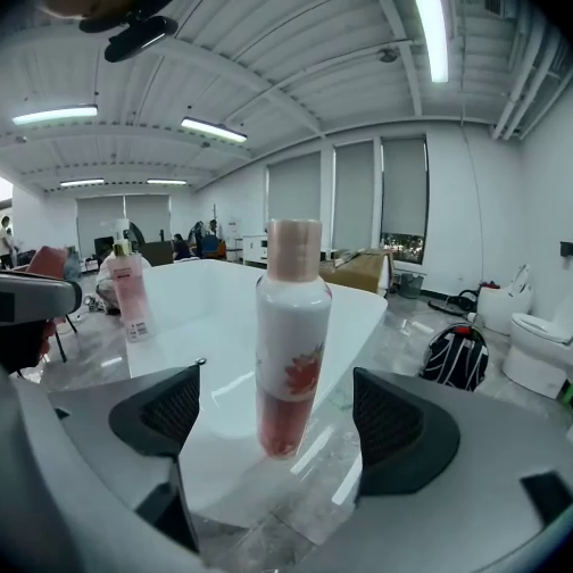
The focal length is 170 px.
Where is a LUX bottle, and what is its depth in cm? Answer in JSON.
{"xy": [290, 341], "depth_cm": 8.8}
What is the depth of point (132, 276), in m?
0.285
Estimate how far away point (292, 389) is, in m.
0.094
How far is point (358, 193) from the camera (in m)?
2.726
